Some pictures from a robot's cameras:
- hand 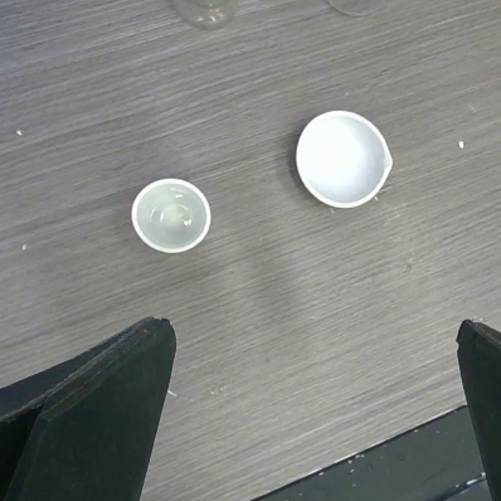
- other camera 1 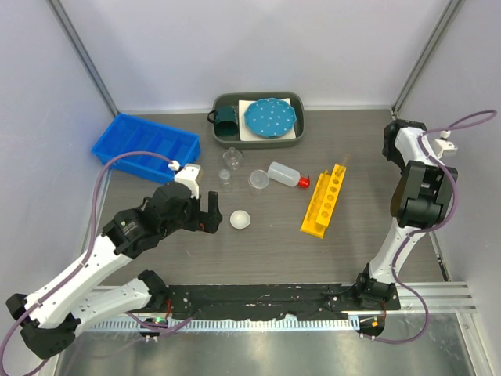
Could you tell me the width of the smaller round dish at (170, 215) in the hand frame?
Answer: 4.6 centimeters
